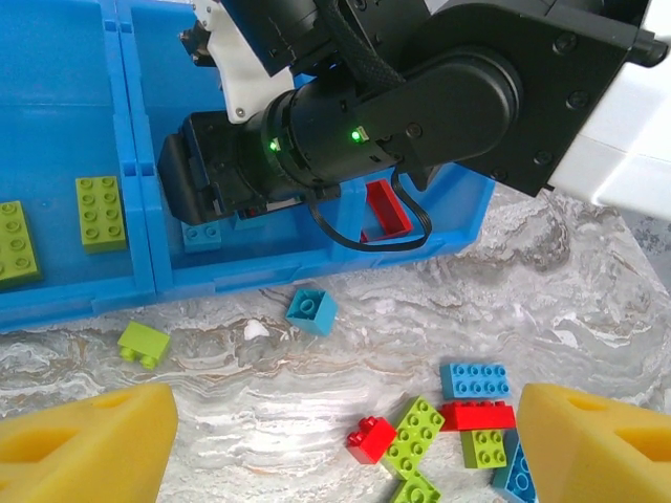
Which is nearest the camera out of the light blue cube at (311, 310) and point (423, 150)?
Point (423, 150).
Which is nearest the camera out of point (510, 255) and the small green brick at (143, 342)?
The small green brick at (143, 342).
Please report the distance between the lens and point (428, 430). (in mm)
353 mm.
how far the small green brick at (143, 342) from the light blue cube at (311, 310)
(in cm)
13.8 cm.
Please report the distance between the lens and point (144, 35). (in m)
0.352 m.
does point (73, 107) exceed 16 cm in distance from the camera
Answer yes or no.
Yes.
